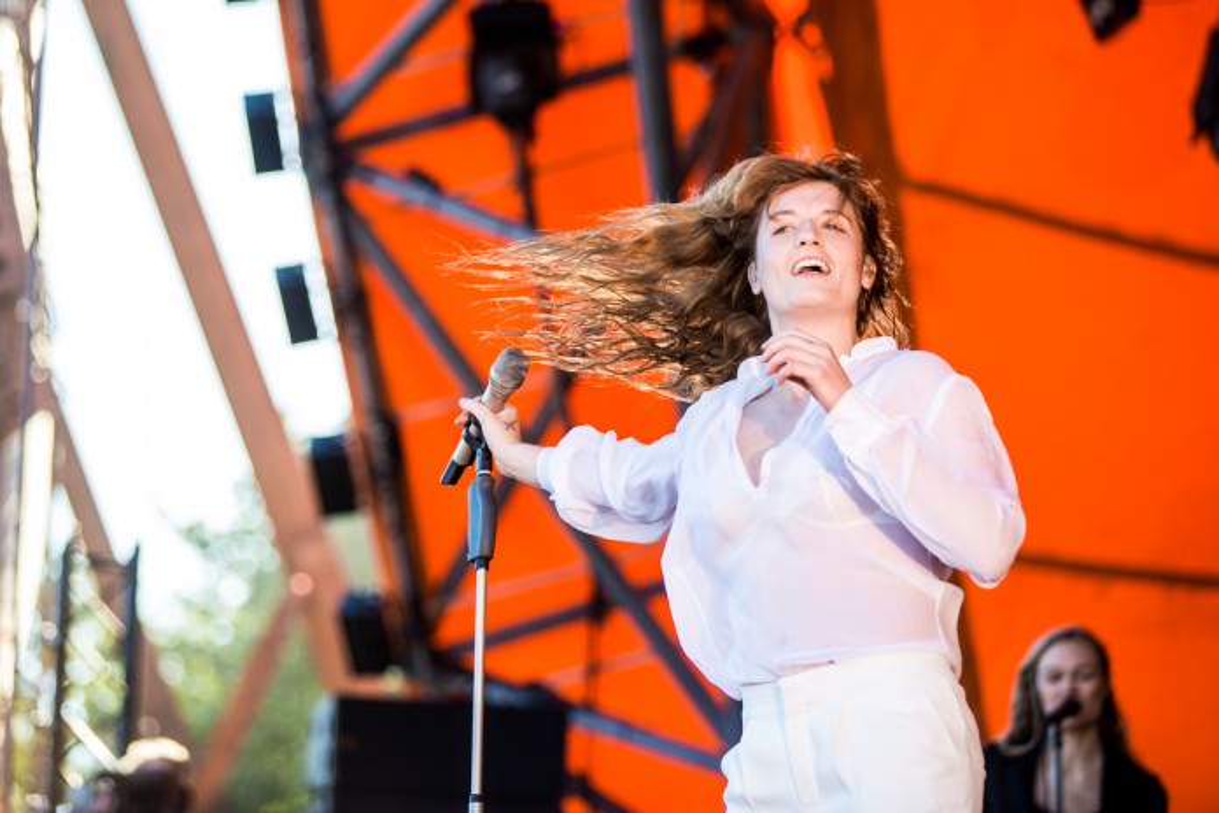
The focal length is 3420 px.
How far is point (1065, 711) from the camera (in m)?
8.01
